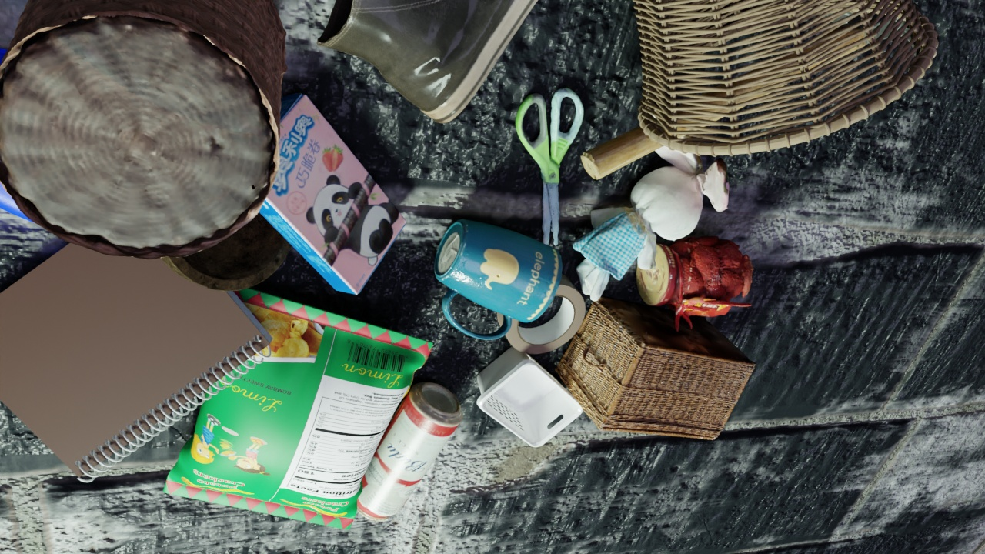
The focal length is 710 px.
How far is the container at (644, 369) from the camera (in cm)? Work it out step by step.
Opposite edges: (565, 351), (740, 397)
Real size: about 21.3 cm
Size in the image = sqrt((740 - 565)^2 + (397 - 351)^2) = 181 px
Distance from the camera = focal length * real size / size in the image = 710 * 21.3 / 181 = 83.6 cm
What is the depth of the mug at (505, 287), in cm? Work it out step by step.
Opposite edges: (434, 275), (561, 275)
Real size: about 12.4 cm
Size in the image = 561 - 434 = 127 px
Distance from the camera = focal length * real size / size in the image = 710 * 12.4 / 127 = 69.3 cm
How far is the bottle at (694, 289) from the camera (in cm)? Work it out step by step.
Opposite edges: (636, 281), (752, 281)
Real size: about 13.0 cm
Size in the image = 752 - 636 = 116 px
Distance from the camera = focal length * real size / size in the image = 710 * 13.0 / 116 = 79.6 cm
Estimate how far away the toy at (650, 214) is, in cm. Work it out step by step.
Opposite edges: (580, 285), (723, 162)
Real size: about 19.3 cm
Size in the image = sqrt((723 - 580)^2 + (285 - 162)^2) = 189 px
Distance from the camera = focal length * real size / size in the image = 710 * 19.3 / 189 = 72.5 cm
